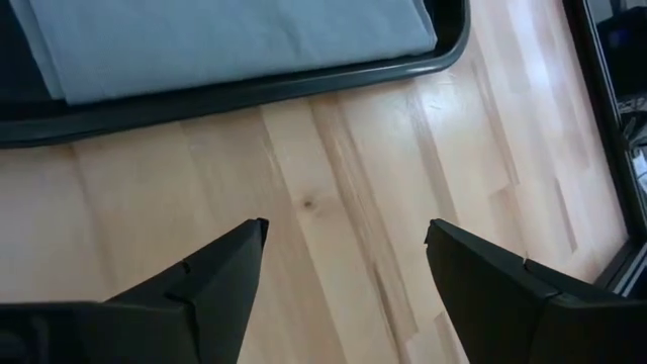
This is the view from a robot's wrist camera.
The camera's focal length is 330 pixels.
From this vantage point, how far off is the surface at 160,165? Reply in plain English.

Looks like 0.153m.

Estimate depth: the surface at 510,193. Reply in plain English.

Roughly 0.302m from the viewpoint.

In this picture, how far from the camera is the surface at 112,245? Reply in plain English.

Its depth is about 0.140m.

How far is the surface at 162,30 away from the surface at 510,193? Reply in plain English.

I get 0.301m.

How far back from the lens is the surface at 296,209? Reply in plain English.

Roughly 0.188m from the viewpoint.

The surface at 162,30 and the surface at 278,27: which of them is farther from the lens? Reply in plain English.

The surface at 278,27 is the more distant one.

What's the 3D distance the surface at 160,165 to the surface at 112,245? Reply in plain English.

Best guess: 0.040m.

Estimate depth: the surface at 279,293. Reply in plain English.

The surface at 279,293 sits about 0.177m away.

